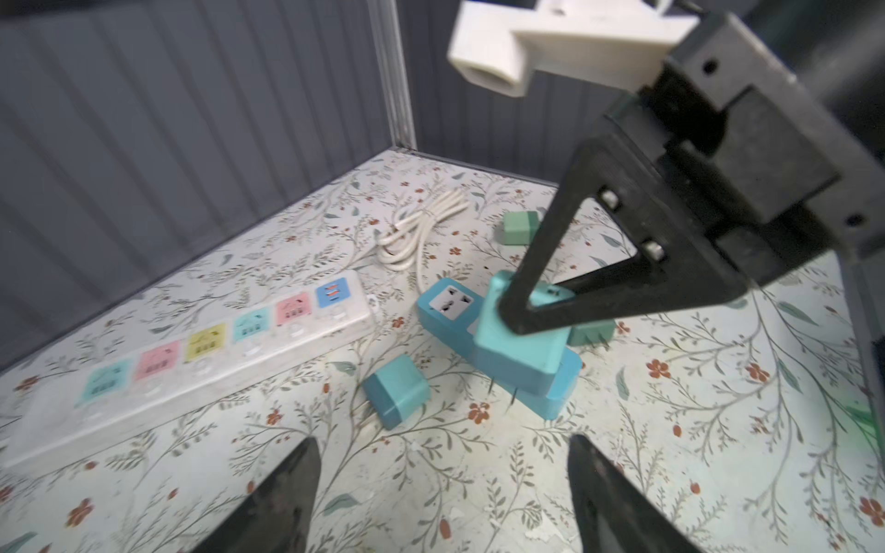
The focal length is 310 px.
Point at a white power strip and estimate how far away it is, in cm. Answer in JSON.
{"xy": [99, 406], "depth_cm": 26.6}
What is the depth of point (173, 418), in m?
0.281
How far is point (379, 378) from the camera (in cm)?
26.5
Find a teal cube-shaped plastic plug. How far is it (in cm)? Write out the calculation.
Pixel: (398, 388)
Edge pixels: (374, 407), (421, 373)
Apparent size = sqrt((421 - 374)^2 + (407 - 373)^2) = 58 px
True size ≈ 4.5 cm
Distance = focal length * true size / apparent size = 310 * 4.5 / 58 = 24.1 cm
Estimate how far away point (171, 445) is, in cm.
26.7
